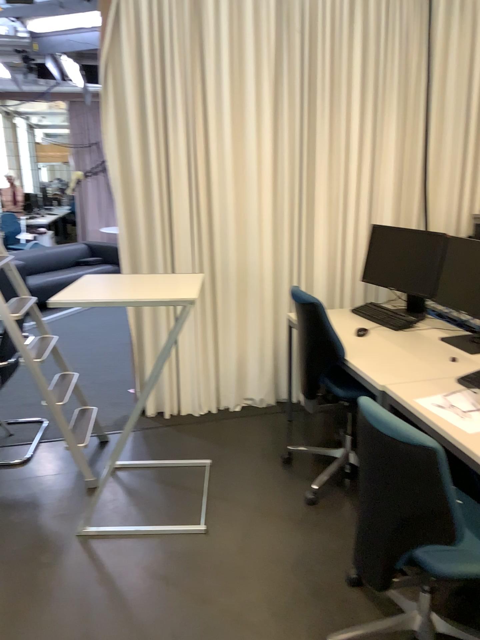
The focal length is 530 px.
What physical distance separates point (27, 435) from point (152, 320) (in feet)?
3.46

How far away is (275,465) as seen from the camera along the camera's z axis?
2.97 metres

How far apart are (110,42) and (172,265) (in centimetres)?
130

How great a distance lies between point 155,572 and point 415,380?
1.34 metres

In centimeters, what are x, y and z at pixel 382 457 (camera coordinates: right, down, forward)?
(41, 42, 153)

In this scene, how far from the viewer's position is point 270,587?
209 cm

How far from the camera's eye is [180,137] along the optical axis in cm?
314

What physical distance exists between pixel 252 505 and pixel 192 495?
1.01 ft

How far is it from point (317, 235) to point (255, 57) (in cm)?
113

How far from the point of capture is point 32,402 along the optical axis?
12.6ft

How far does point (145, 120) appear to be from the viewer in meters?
3.07

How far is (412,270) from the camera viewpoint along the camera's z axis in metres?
3.01

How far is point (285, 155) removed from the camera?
10.8 feet

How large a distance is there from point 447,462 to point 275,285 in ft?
6.24

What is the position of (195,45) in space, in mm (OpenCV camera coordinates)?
(-252, -1533, 3043)

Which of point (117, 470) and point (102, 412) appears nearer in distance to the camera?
point (117, 470)

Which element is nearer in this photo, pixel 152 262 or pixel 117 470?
pixel 117 470

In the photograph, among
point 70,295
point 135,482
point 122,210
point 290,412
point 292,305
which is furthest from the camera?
point 290,412

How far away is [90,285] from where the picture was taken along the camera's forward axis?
238 cm

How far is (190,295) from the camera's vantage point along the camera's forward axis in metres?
2.26

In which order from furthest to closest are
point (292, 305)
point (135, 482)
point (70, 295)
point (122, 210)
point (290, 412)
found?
1. point (290, 412)
2. point (122, 210)
3. point (135, 482)
4. point (292, 305)
5. point (70, 295)

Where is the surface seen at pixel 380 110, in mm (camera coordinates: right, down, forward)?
(890, -1281, 3355)

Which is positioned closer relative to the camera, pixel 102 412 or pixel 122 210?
pixel 122 210
